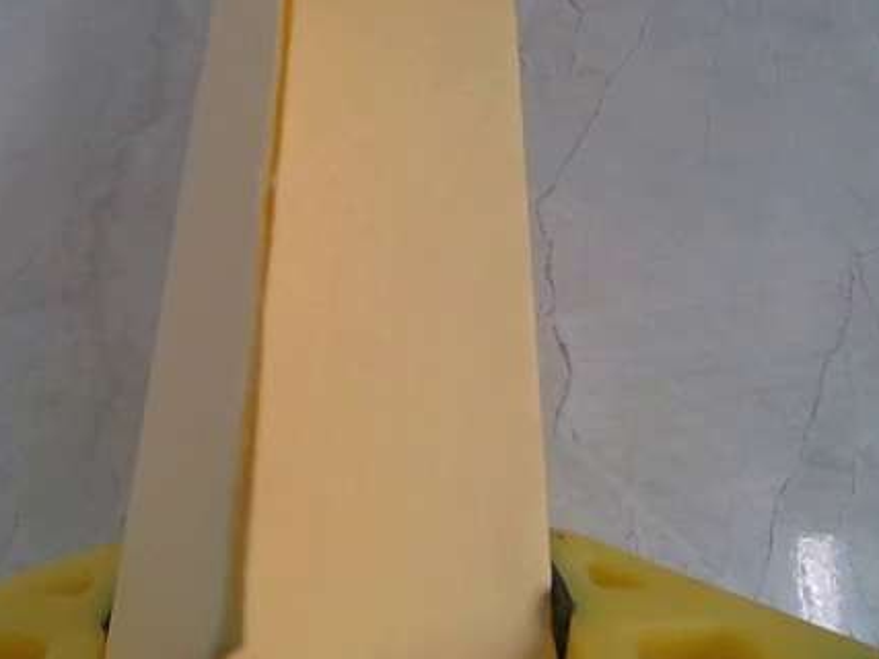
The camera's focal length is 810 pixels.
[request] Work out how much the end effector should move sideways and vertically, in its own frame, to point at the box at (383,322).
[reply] 5 millimeters right, then 31 millimeters up.
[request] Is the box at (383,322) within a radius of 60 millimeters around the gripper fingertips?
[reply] Yes.
